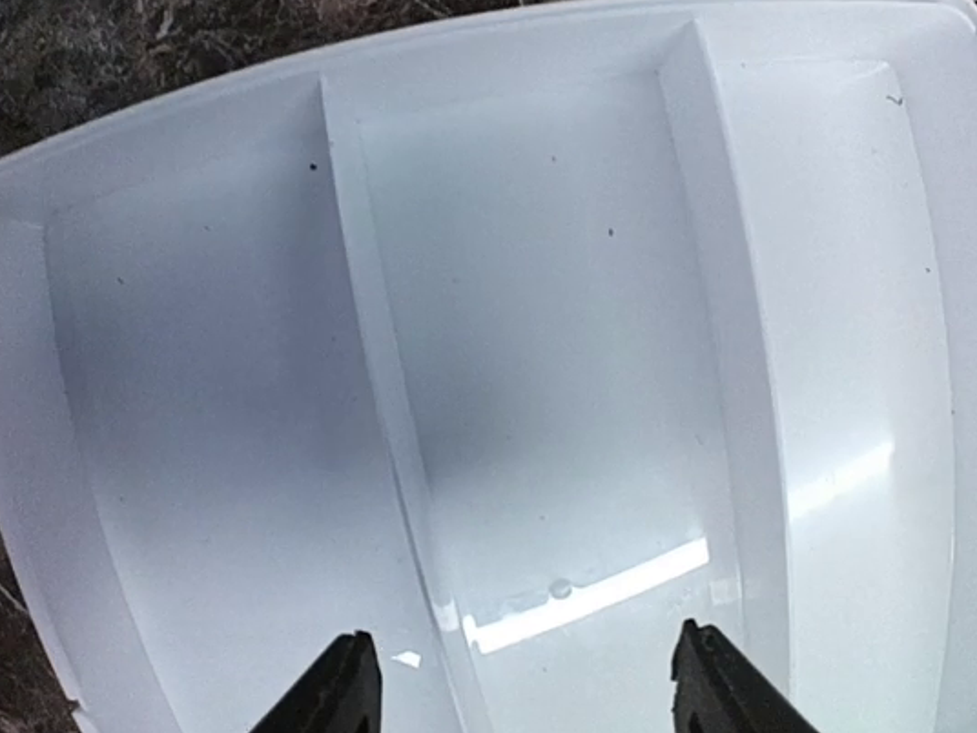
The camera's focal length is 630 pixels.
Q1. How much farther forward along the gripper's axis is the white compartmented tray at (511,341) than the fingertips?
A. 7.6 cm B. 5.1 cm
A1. A. 7.6 cm

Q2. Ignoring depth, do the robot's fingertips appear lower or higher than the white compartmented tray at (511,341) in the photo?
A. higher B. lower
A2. B. lower

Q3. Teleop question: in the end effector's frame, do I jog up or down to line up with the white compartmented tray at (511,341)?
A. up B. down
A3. A. up

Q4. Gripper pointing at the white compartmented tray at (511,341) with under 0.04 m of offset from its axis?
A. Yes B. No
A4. A. Yes

